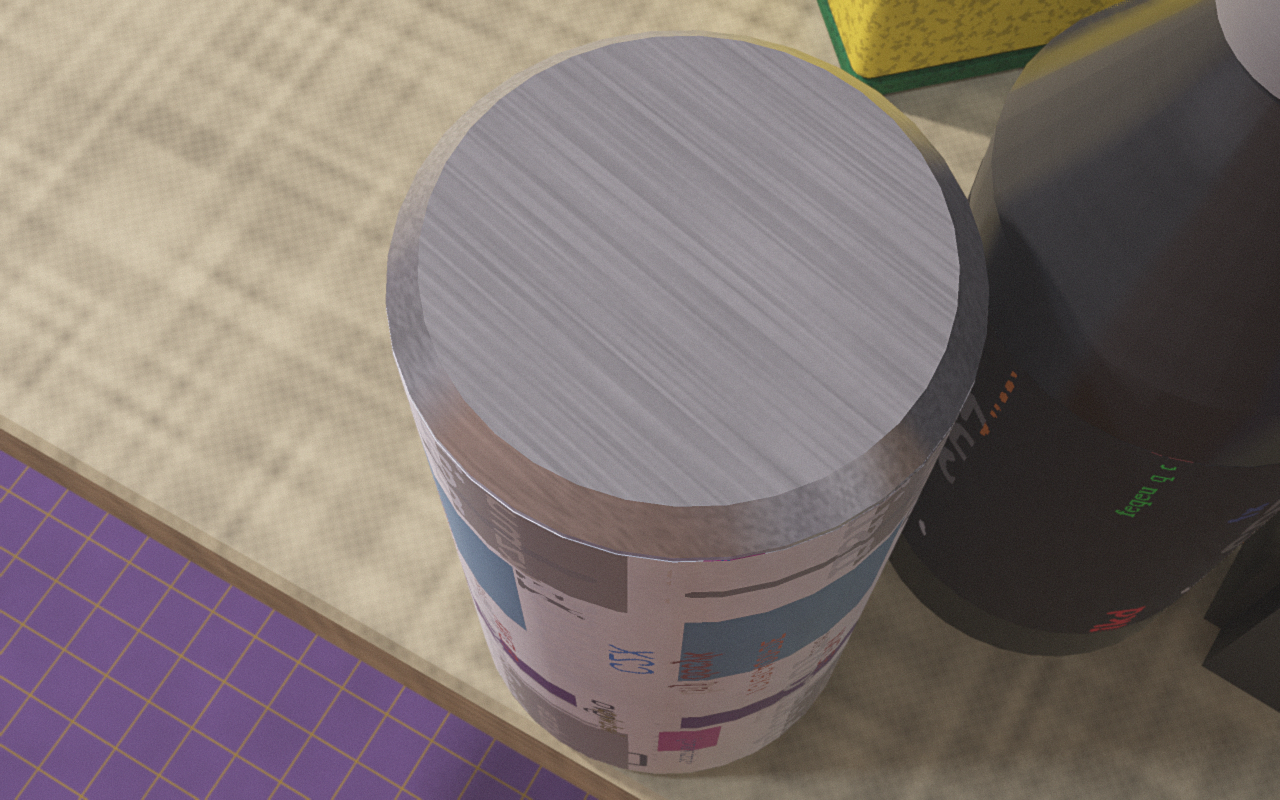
Estimate the distance from the camera to the can at (681, 376). Approximately 15.3cm.
camera distance: point (123, 535) less than point (958, 381)? True or false? False.
Of point (887, 92) and point (791, 299), which one is farther from the camera? Point (887, 92) is the farther one.
Between point (520, 565) and point (985, 675), which is nearer the lens? Point (520, 565) is nearer the lens.
how far away is point (545, 456) from the camera in this shot Depth: 14.9cm.
